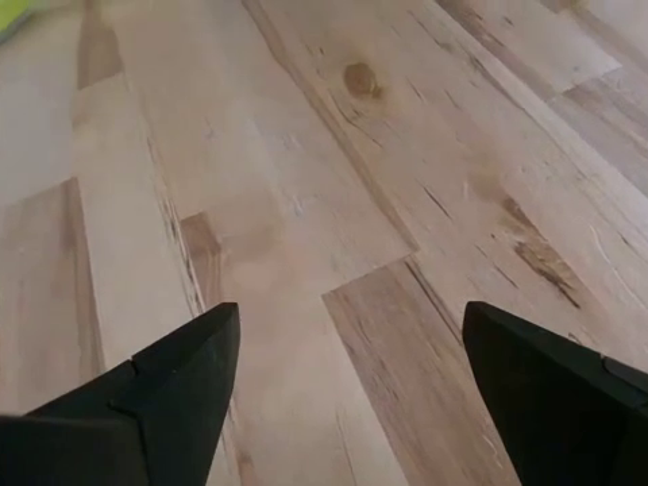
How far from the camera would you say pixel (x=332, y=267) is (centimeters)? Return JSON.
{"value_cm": 17.8}
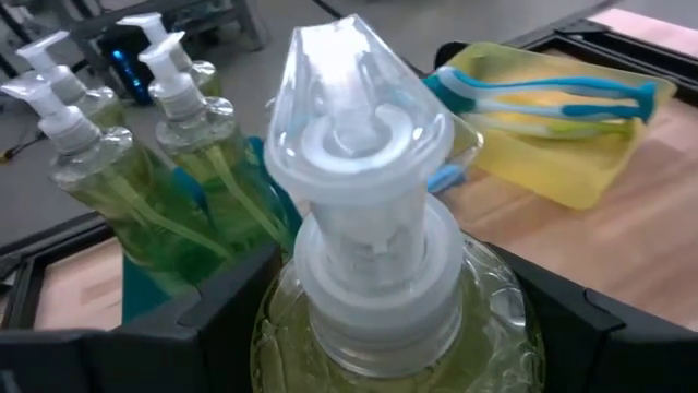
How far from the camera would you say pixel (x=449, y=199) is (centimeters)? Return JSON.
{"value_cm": 43.4}
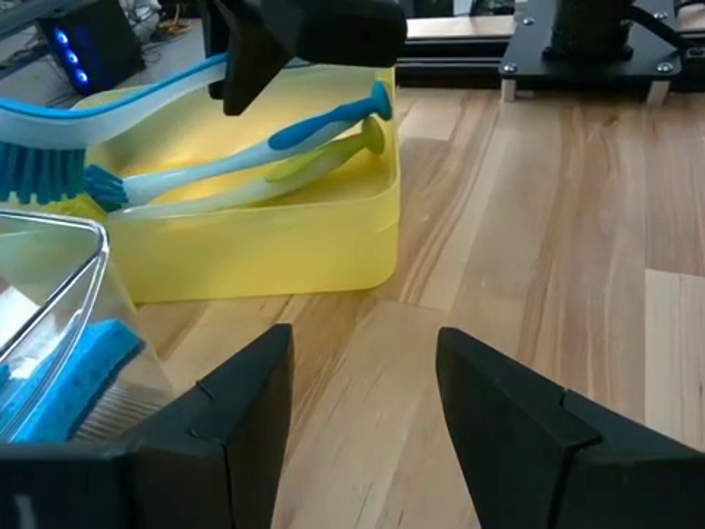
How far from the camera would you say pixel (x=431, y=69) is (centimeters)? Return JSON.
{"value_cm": 44.0}
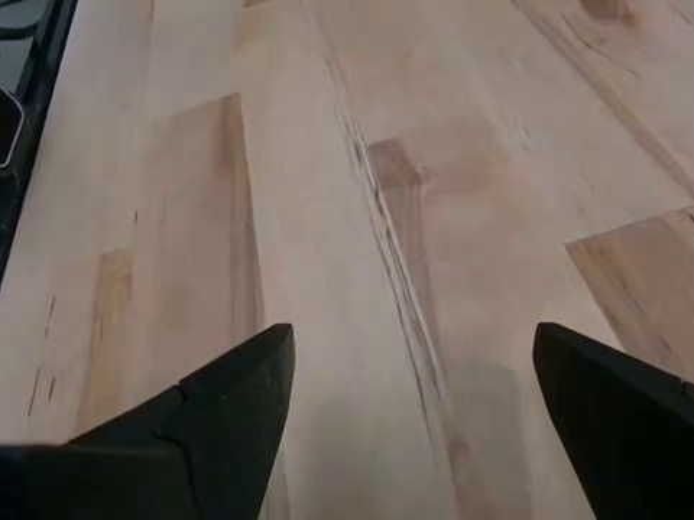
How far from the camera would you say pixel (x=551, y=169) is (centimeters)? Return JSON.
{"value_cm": 14.6}
